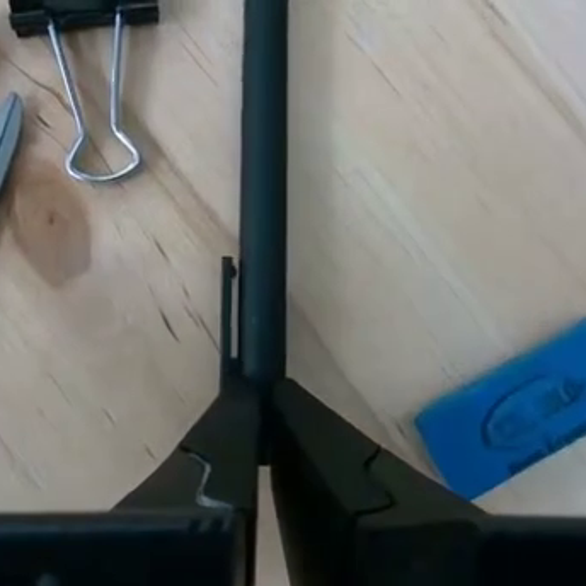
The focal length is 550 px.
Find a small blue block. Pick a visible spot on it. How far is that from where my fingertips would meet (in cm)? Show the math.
Where the fingertips would meet: at (276, 408), depth ≈ 11.0 cm
Small blue block: at (564, 389), depth ≈ 11.3 cm
Ahead = object depth − fingertip depth = 11.3 − 11.0 = 0.3 cm
Right of the fingertips ≈ 6.0 cm
Down from the fingertips ≈ -0.3 cm
Total distance = √(ahead² + right² + down²) = √(0.3² + 6.0² + (-0.3)²) = 6.0 cm
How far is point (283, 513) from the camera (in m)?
0.09
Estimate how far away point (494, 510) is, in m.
0.11
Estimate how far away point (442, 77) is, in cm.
12.3
